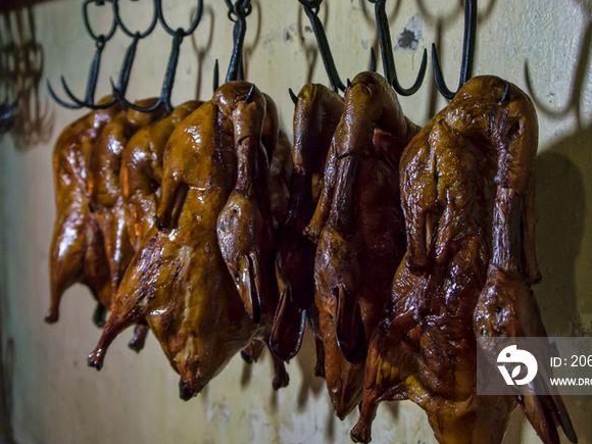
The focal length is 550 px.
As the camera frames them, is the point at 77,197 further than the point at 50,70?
No

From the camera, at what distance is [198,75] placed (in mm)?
1280

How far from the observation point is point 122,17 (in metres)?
1.45

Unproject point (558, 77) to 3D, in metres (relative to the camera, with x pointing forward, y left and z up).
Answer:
(0.73, -0.36, 0.20)

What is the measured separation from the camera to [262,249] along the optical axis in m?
0.76

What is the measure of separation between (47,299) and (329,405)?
1194mm

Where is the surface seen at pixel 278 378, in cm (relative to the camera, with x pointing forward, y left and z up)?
(101, 3, -29)

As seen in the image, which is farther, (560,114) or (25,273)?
(25,273)

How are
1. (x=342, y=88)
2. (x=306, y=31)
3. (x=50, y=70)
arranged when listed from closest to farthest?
(x=342, y=88) < (x=306, y=31) < (x=50, y=70)

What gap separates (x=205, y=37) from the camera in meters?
1.26

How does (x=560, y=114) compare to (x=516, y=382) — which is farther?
(x=560, y=114)

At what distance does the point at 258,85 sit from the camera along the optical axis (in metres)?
1.17

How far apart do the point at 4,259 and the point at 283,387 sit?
142 centimetres

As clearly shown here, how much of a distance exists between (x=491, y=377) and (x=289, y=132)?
669mm

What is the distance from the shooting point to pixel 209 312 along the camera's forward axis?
0.82 metres

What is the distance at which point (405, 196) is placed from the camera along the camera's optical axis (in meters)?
0.67

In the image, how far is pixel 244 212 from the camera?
757 mm

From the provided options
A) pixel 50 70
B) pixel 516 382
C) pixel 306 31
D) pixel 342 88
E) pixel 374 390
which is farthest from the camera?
pixel 50 70

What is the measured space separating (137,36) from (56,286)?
57 cm

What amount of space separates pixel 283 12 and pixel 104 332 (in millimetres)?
701

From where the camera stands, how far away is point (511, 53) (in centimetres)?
77

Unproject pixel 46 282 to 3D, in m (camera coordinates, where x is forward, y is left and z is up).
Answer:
(1.86, 0.83, -0.20)

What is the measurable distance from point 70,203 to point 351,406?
2.69ft
